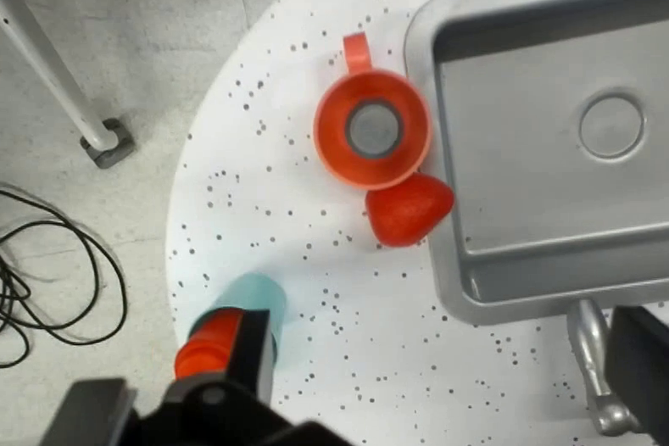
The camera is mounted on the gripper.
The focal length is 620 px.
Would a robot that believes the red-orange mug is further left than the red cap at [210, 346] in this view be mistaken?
Yes
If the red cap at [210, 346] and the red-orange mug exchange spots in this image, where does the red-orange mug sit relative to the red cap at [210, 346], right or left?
Left
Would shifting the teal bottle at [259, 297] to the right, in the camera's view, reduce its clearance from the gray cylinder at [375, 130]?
Yes
